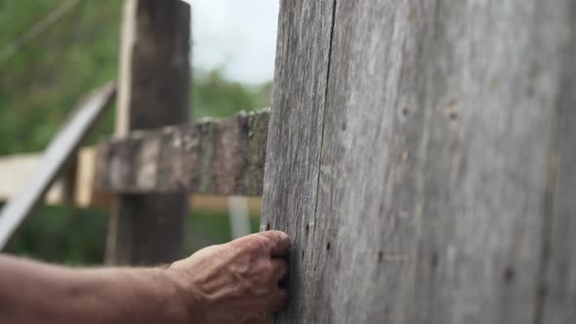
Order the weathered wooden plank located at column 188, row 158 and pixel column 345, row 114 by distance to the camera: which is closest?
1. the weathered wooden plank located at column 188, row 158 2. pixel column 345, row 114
2
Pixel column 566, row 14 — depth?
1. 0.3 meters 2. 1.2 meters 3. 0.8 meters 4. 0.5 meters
2
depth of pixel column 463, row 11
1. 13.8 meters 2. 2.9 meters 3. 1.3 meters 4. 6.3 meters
3
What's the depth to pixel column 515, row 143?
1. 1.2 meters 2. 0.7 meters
1
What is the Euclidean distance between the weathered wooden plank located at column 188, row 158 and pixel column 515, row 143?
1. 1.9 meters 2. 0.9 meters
2
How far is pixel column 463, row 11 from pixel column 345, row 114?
0.2 meters
